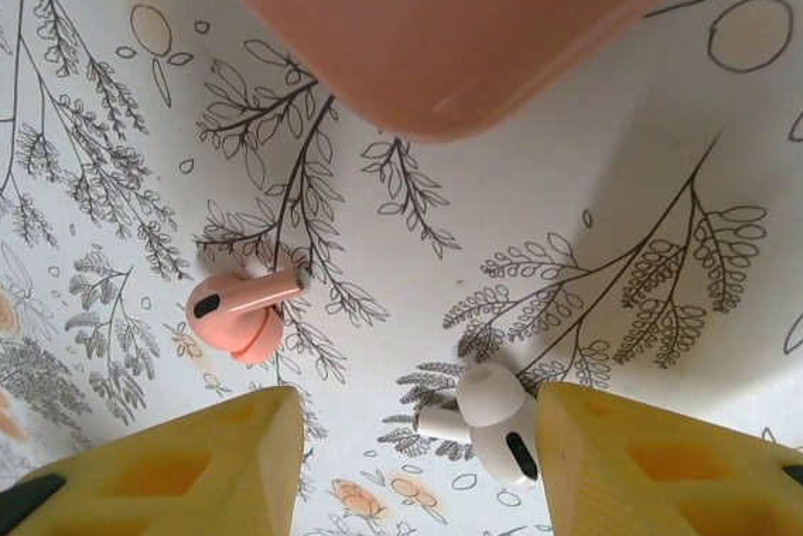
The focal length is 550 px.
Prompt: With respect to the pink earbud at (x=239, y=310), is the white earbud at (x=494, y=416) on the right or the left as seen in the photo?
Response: Right.

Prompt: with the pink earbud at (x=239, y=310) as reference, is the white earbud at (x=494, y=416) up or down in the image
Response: Down.

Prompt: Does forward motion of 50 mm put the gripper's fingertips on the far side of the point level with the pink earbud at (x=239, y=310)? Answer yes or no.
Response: Yes.

